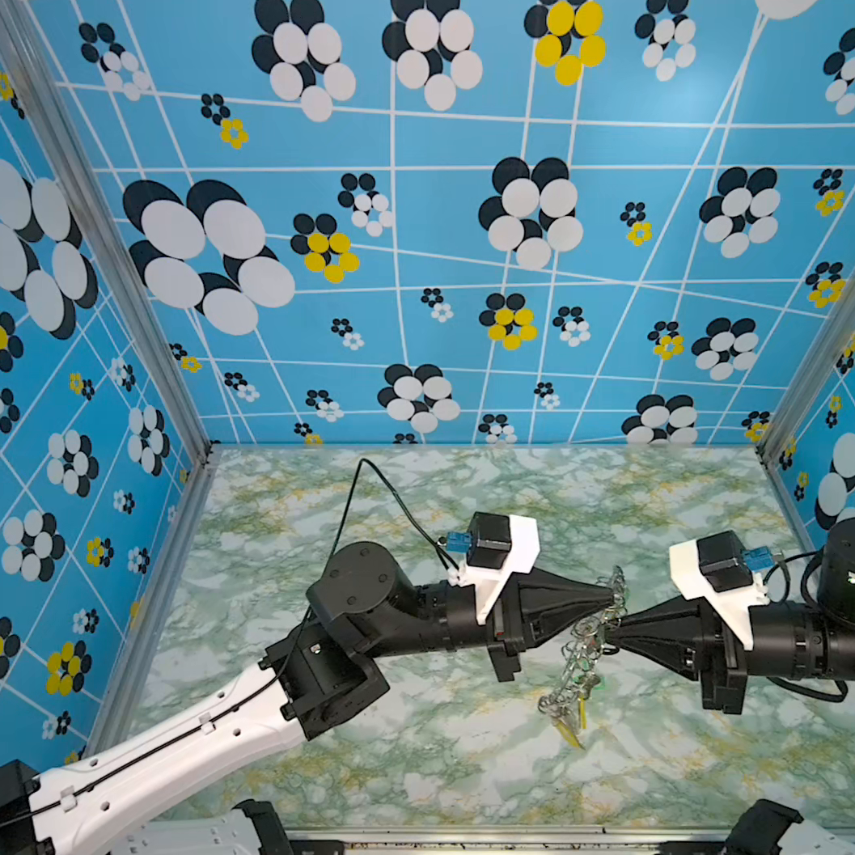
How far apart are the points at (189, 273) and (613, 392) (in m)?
0.783
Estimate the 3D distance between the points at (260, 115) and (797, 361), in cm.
98.1
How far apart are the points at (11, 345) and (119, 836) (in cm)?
61.5
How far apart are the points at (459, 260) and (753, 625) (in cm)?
73.9
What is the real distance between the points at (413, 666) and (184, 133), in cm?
83.3
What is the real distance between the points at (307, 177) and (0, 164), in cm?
37.3
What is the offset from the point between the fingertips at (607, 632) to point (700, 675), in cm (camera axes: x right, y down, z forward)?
7.1, 3.1, -1.8
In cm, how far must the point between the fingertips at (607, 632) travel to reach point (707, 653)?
8.0
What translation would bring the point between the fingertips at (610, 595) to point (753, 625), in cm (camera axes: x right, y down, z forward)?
9.6, 1.6, -3.8
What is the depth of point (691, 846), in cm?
76.4
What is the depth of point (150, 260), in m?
0.952
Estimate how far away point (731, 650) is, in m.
0.439
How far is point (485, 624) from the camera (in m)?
0.455
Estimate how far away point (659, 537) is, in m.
1.086
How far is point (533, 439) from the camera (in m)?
1.262
